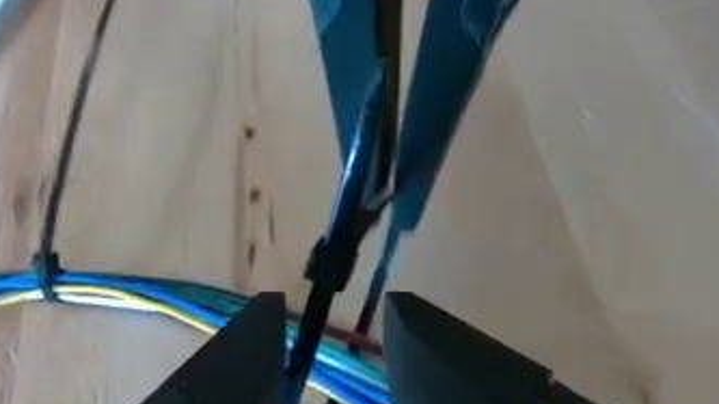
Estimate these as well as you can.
- How big is the gap between the gripper tips and the dark ziptie at (48, 288)?
Options: 4 in | 6 in
- 6 in
